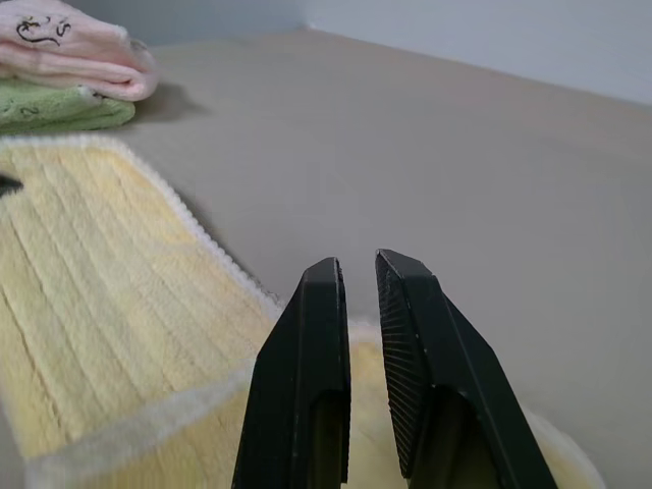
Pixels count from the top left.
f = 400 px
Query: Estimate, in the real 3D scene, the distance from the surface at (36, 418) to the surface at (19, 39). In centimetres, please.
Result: 36.4 cm
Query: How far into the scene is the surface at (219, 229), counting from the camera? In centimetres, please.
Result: 25.2 cm
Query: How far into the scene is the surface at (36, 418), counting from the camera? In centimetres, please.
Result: 15.5 cm
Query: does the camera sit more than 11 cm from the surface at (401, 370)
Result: no
